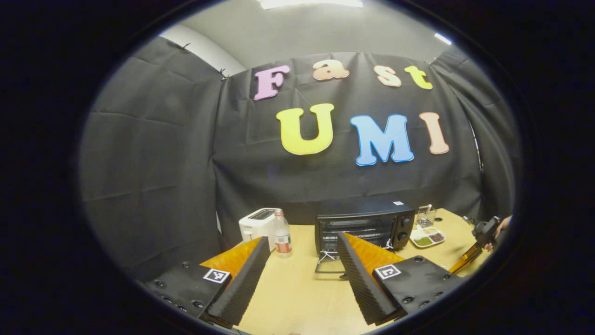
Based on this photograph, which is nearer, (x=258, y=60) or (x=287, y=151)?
(x=287, y=151)

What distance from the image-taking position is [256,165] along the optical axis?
35.61 inches

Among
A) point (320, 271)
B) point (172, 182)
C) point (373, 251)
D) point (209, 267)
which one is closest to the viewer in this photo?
point (209, 267)

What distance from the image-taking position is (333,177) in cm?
80.4

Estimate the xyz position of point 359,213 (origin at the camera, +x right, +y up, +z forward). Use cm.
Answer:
(20.9, -16.3, 45.2)

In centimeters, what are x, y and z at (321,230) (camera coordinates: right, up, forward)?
(8.4, -23.9, 48.0)

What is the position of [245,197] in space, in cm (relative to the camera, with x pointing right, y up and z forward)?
(-34.7, -20.3, 92.9)

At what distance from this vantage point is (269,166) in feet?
2.904

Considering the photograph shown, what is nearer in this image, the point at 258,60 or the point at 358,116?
the point at 358,116

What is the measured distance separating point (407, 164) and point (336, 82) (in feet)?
2.474

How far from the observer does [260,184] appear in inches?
35.42

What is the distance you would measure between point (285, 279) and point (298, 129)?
83.9 centimetres

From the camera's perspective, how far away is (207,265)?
73 millimetres

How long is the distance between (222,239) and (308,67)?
1.646m

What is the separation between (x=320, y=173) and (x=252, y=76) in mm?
1101

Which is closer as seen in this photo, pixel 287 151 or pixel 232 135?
pixel 287 151

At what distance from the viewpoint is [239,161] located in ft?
3.059

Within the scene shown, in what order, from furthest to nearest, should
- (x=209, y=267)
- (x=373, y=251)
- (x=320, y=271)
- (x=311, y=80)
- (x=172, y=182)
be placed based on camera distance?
(x=311, y=80) → (x=172, y=182) → (x=320, y=271) → (x=373, y=251) → (x=209, y=267)

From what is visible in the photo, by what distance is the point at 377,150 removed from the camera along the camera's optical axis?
2.445 feet

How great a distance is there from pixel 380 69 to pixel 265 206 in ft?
4.567

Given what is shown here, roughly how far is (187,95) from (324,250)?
1.375 m

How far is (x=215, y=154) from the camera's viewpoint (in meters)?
0.981

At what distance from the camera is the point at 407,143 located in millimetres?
693
